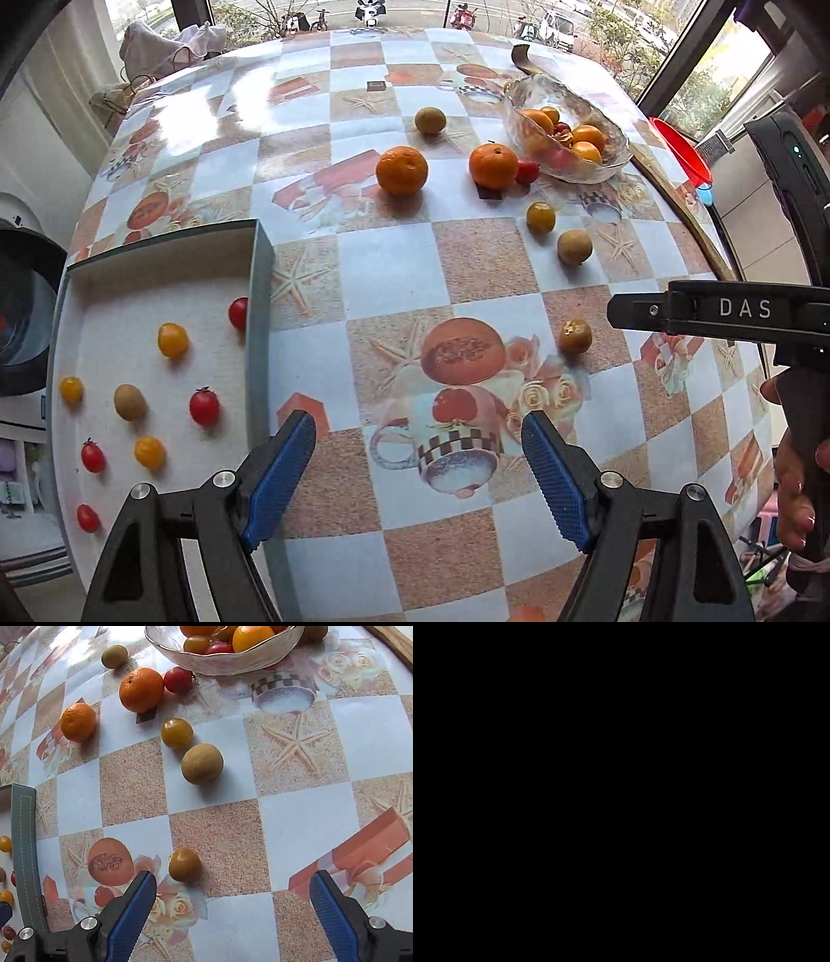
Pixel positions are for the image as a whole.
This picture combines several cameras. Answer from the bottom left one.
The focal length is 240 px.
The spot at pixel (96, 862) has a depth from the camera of 0.190 m.
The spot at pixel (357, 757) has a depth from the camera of 0.140 m.
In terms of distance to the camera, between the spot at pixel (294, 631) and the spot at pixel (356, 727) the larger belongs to the spot at pixel (356, 727).
